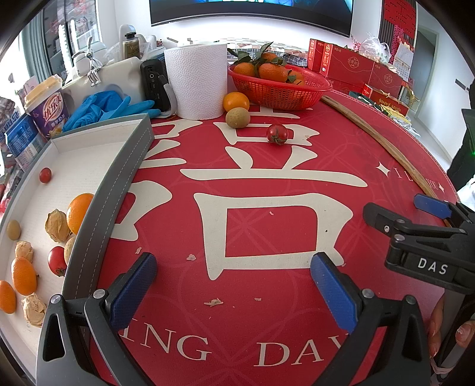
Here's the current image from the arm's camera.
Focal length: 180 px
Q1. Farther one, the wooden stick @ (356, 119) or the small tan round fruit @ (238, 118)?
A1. The wooden stick.

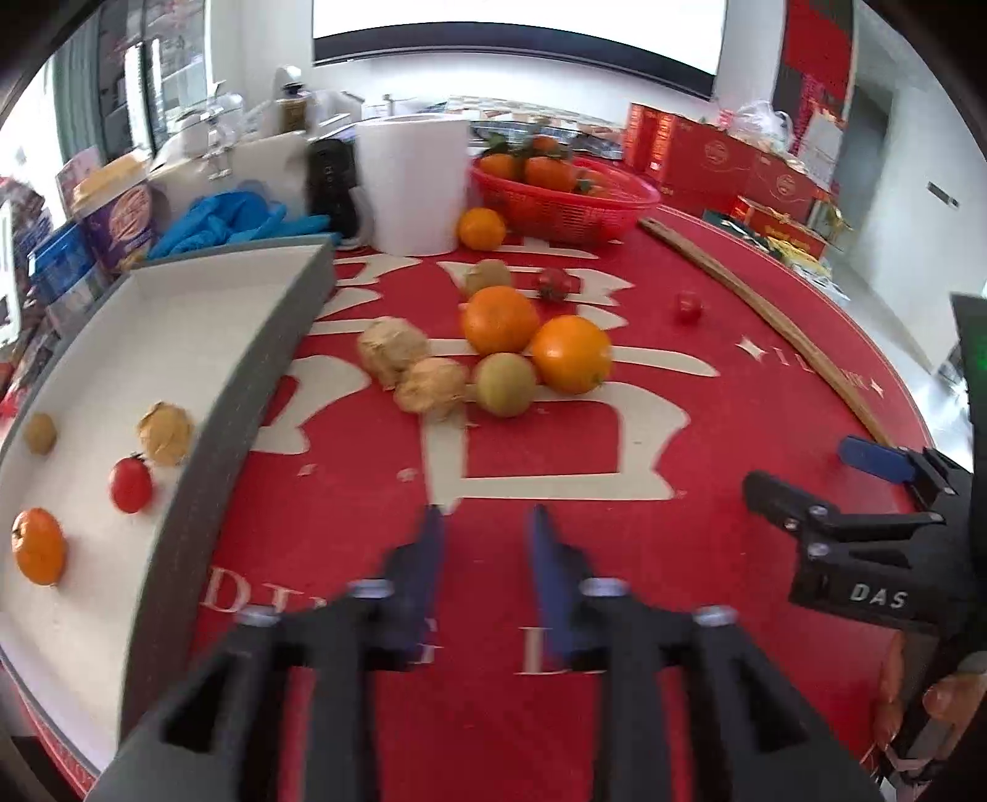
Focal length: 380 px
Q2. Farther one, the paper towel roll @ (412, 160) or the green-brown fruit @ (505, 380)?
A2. The paper towel roll.

